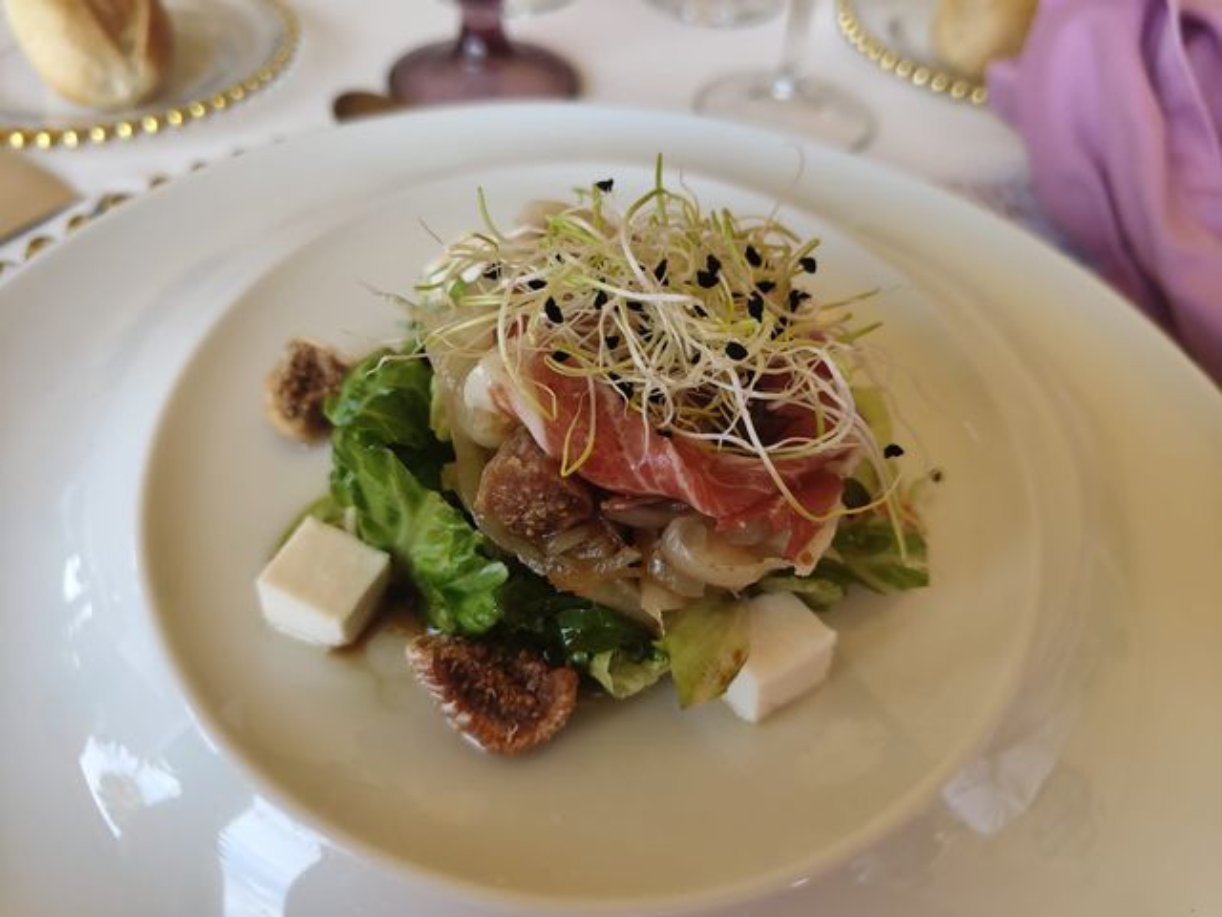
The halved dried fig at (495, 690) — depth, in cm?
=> about 30.7 centimeters
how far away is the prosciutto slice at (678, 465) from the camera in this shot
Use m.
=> about 0.301 meters
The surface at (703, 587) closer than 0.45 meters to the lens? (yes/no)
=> yes
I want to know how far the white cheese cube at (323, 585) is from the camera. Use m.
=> about 0.314 meters
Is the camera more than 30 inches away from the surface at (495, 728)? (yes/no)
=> no
